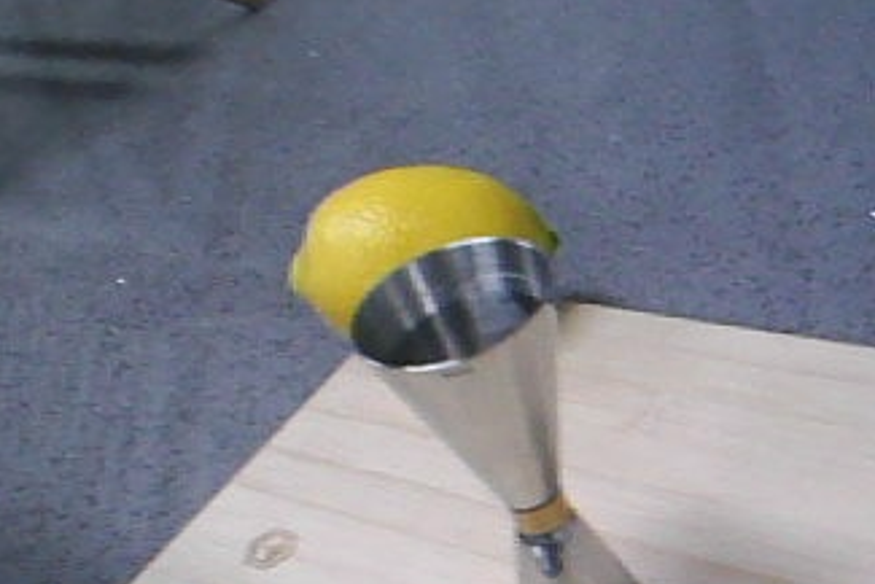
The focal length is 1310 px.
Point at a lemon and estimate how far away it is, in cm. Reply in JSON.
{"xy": [383, 219], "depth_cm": 43.2}
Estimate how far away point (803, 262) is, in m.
0.491
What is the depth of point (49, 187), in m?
0.730
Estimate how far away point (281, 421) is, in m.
0.504
